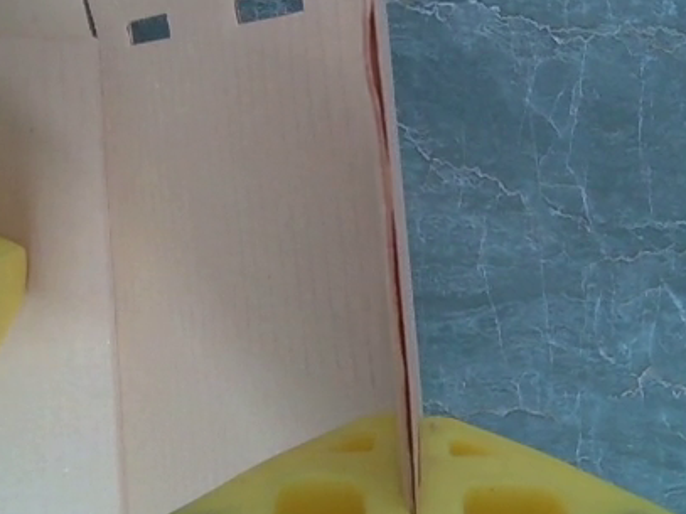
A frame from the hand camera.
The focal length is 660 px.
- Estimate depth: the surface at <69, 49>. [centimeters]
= 16.9
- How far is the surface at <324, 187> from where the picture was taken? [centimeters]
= 17.1
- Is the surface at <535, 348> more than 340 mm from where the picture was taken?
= Nope
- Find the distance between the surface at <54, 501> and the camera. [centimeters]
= 18.1
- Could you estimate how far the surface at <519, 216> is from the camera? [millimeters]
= 199
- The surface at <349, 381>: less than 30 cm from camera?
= Yep
